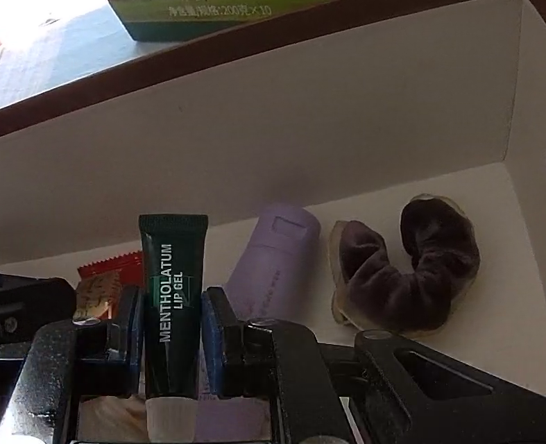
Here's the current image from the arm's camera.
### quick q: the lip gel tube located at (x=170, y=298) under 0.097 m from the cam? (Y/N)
N

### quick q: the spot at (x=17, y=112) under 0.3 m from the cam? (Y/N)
Y

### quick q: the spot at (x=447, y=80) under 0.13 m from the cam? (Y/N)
N

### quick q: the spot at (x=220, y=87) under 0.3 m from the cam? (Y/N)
Y

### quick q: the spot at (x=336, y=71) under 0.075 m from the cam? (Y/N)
N

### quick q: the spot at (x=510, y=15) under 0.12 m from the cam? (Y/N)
N

